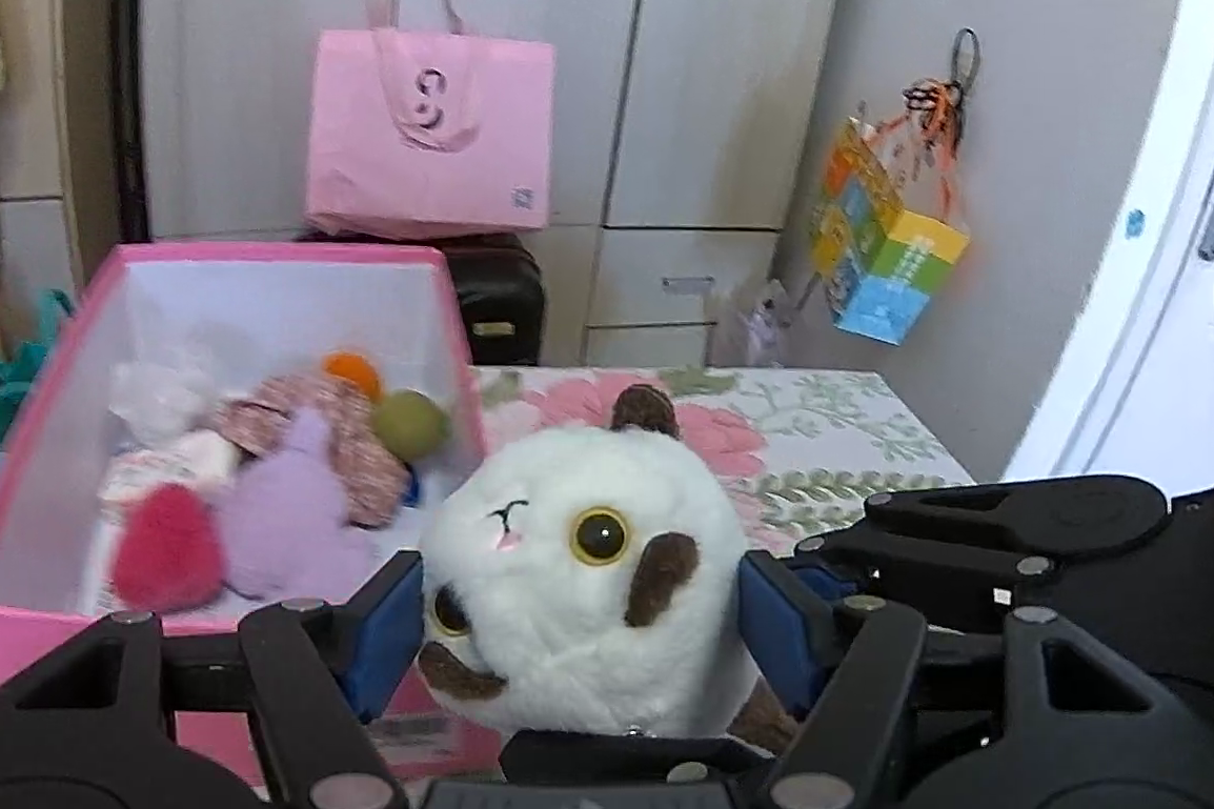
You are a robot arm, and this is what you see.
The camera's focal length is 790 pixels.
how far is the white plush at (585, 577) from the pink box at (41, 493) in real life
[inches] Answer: Around 11.1 in
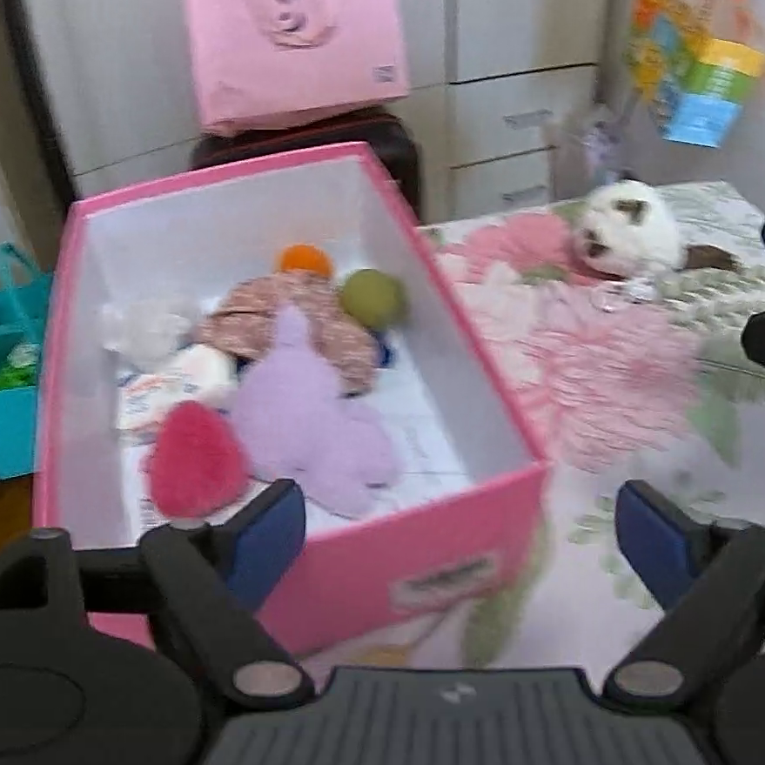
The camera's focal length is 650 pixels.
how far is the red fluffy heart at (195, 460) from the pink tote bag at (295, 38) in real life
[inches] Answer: Around 29.1 in
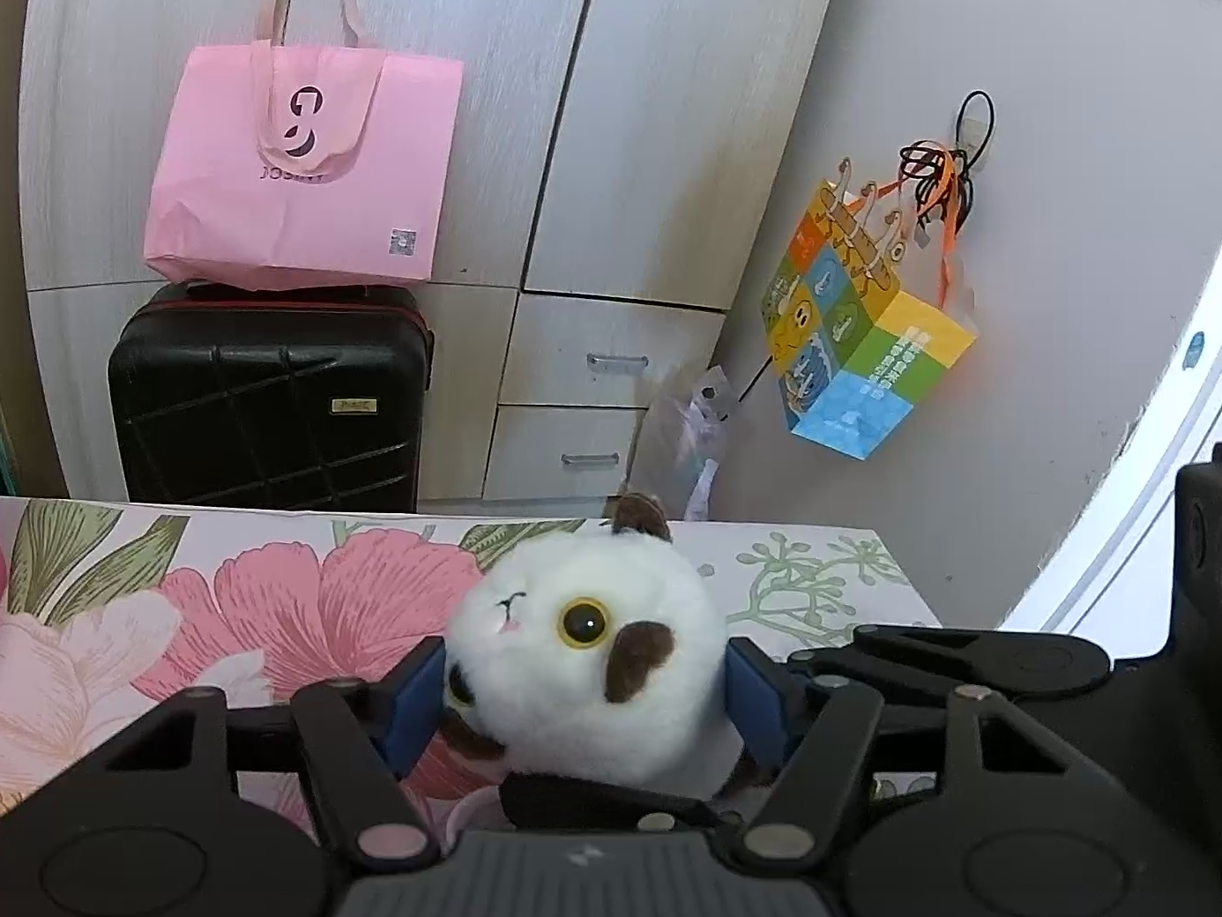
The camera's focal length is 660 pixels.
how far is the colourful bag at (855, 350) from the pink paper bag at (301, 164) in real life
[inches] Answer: Around 22.6 in
